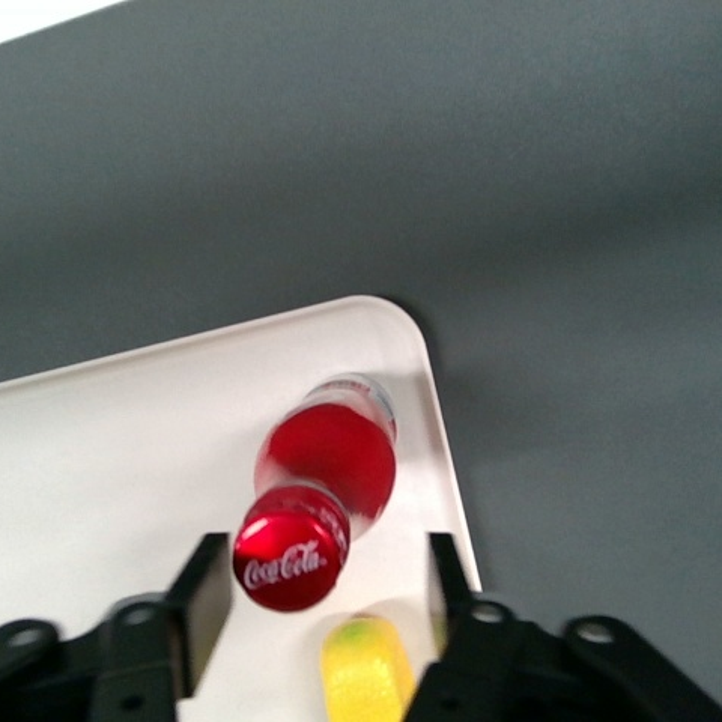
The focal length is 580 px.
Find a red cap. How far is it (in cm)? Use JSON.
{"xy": [292, 542], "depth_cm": 14.0}
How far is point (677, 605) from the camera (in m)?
0.32
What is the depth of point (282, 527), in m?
0.14
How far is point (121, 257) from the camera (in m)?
0.32
